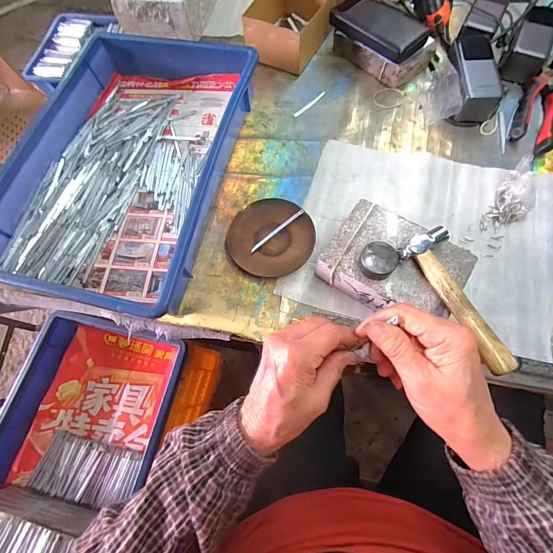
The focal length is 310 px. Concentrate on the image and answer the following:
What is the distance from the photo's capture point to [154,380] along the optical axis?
2.125ft

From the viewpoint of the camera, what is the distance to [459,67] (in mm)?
460

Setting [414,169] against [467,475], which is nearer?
[467,475]

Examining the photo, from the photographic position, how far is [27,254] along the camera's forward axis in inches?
16.78

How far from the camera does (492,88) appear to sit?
1.426ft

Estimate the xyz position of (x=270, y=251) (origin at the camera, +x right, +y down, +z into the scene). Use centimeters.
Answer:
(-0.8, -3.5, 42.2)

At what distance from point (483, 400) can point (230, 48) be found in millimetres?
547

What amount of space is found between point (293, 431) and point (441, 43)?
0.662m

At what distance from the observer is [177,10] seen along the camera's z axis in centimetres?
50.9

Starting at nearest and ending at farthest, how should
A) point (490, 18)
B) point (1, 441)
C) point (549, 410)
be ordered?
1. point (490, 18)
2. point (1, 441)
3. point (549, 410)

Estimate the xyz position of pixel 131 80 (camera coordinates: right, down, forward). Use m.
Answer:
(-0.262, -0.357, 0.546)

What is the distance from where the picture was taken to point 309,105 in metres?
0.515

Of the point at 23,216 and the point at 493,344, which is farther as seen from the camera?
the point at 23,216

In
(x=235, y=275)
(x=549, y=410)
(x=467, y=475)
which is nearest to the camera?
(x=467, y=475)

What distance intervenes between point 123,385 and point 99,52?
60.8 centimetres

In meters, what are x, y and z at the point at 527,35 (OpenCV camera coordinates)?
(0.406, -0.391, 0.477)

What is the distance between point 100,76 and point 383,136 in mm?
482

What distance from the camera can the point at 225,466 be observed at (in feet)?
0.818

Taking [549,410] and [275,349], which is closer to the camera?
[275,349]

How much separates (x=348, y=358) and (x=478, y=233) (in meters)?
0.285

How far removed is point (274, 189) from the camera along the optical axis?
0.461m

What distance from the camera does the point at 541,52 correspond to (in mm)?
462

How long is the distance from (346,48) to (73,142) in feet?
1.586
